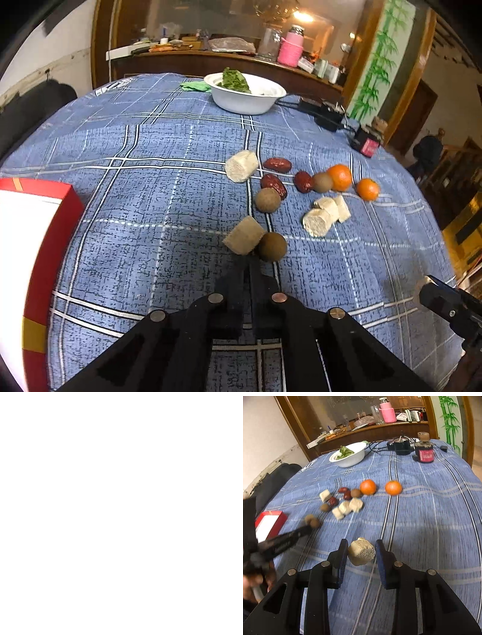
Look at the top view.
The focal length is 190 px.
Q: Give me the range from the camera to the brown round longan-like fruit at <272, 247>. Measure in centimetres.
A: 12.1cm
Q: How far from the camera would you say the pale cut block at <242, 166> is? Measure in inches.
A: 6.5in
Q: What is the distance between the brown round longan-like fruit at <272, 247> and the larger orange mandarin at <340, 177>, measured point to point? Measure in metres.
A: 0.130m
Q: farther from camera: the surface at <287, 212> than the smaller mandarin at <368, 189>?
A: no
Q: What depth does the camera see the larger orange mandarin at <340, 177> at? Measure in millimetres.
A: 187mm
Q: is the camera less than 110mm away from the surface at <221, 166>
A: no
